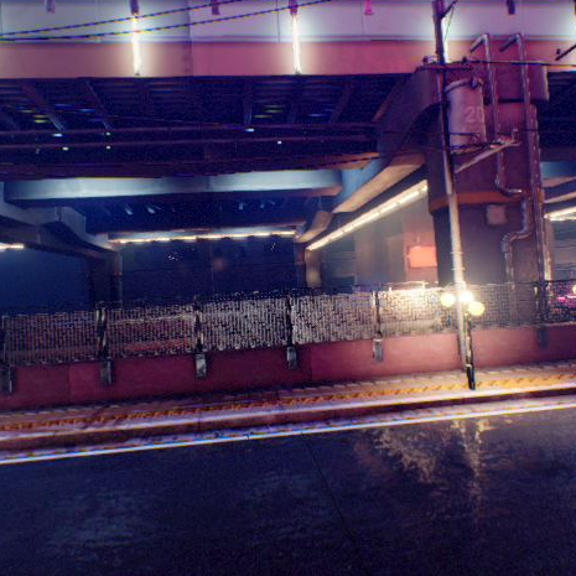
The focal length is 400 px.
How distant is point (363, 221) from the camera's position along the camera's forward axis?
24.7 metres

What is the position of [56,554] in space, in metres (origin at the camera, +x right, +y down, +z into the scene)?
(-2.55, 2.91, 4.38)

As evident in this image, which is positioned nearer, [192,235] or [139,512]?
[139,512]

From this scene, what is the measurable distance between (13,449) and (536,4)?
19.9 metres

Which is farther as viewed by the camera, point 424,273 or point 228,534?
point 424,273

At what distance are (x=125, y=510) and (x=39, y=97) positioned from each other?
1318 centimetres

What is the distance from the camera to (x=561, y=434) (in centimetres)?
697

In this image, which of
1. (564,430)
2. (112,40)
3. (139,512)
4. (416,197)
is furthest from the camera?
(416,197)

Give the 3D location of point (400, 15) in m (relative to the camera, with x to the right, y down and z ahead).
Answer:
(3.74, -9.10, 12.99)

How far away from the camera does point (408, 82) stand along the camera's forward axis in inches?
522

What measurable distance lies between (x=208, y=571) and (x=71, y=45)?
14077mm

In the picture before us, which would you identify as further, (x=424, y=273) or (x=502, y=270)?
(x=424, y=273)

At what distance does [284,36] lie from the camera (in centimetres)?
1247

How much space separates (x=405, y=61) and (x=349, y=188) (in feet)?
25.8

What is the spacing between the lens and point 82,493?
5.69 metres

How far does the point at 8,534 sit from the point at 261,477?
321 cm

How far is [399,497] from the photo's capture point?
5235 millimetres

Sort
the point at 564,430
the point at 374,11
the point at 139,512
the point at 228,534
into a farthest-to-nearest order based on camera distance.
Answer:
the point at 374,11 → the point at 564,430 → the point at 139,512 → the point at 228,534

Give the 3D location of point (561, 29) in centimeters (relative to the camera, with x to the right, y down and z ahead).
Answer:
(946, -900, 1376)

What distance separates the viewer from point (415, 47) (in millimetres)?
13092

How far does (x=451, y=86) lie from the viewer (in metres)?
9.56

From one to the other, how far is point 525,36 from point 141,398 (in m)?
16.8

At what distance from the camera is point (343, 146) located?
1630cm
